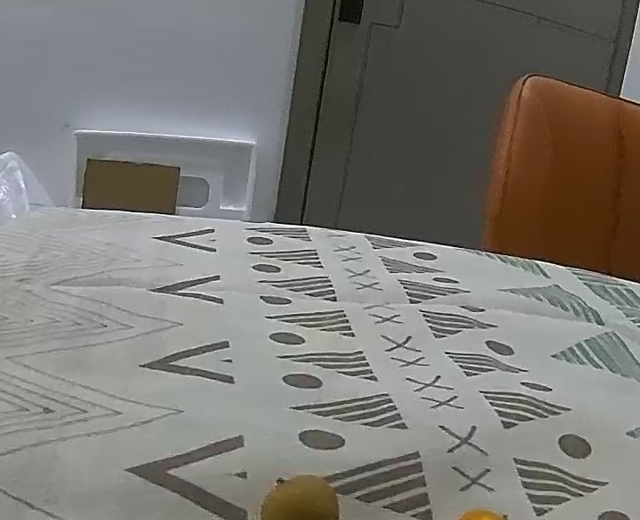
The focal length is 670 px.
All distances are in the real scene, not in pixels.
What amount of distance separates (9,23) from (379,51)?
93.0 cm

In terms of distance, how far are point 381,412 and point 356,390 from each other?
2.1cm

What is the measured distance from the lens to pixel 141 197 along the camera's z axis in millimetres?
1631

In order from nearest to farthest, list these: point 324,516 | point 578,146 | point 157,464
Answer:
1. point 324,516
2. point 157,464
3. point 578,146

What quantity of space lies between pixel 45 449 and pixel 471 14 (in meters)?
1.628

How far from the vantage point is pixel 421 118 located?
1689 millimetres

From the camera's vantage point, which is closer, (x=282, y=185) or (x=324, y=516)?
(x=324, y=516)

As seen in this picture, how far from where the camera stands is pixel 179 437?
0.800 feet

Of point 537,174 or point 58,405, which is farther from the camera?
point 537,174

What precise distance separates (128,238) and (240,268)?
0.086 meters

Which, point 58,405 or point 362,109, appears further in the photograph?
point 362,109

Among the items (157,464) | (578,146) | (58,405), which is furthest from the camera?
(578,146)

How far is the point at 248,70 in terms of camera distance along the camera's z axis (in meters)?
1.612

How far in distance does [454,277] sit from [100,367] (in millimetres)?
265

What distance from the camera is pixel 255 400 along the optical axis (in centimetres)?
27.9

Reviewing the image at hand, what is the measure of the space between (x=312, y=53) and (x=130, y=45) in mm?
447

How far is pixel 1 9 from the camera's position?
147.1 centimetres

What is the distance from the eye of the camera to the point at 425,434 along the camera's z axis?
0.269 m

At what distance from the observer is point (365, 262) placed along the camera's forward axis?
1.526 ft

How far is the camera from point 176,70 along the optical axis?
5.216ft

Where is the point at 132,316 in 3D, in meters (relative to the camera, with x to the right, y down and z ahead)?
(-0.099, 0.028, 0.341)

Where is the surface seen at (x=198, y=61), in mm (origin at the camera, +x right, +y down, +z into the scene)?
(-290, -500, 1588)

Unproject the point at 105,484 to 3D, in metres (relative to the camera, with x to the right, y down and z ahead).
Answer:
(-0.075, 0.077, 0.213)
